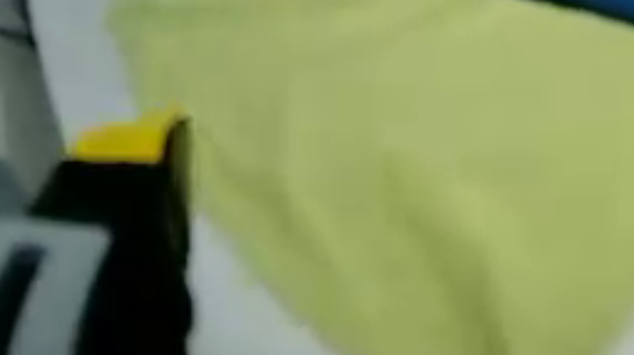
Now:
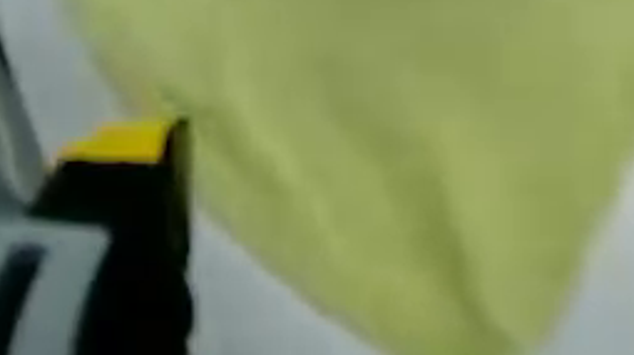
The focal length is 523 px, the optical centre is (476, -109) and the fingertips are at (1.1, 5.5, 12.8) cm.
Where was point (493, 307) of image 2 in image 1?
out of view
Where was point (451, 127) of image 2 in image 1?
[497, 230]
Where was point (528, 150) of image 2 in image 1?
[568, 259]
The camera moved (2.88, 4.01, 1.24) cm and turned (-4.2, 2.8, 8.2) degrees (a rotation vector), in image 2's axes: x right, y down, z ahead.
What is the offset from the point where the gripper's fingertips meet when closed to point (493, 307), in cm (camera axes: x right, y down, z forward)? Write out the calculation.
Same point in image 1: out of view, so can't triangulate
Estimated depth ≈ 12.5 cm
Right of the camera ≈ 0.5 cm
Down from the camera ≈ 13.0 cm
From the fingertips = (right, down, depth) − fingertips = (0.5, 13.0, 12.5) − (1.1, 5.5, 12.8) = (-0.6, 7.5, -0.3) cm
If I closed now, would that point be between the fingertips? no
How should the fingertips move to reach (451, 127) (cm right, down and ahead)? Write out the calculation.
Same point in image 1: (497, 230)
Lens distortion: too large to triangulate
Estimated depth ≈ 18.1 cm
Right of the camera ≈ -1.0 cm
Down from the camera ≈ 8.9 cm
From the fingertips = (right, down, depth) − fingertips = (-1.0, 8.9, 18.1) − (1.1, 5.5, 12.8) = (-2.1, 3.4, 5.3) cm
If I closed now, would that point be between the fingertips? no
